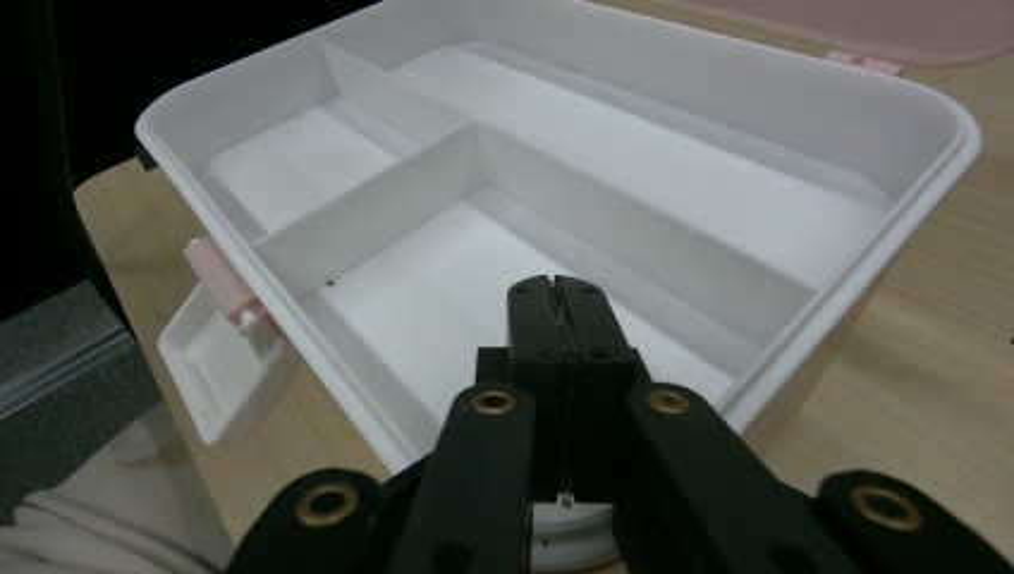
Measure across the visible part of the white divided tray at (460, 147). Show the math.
Actual size ≈ 15.2 cm
Edges: (226, 255), (965, 168)
Size in the image = sqrt((965 - 226)^2 + (255 - 168)^2) = 744 px
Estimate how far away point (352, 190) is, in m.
0.13
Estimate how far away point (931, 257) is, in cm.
26.2
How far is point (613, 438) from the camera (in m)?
0.07
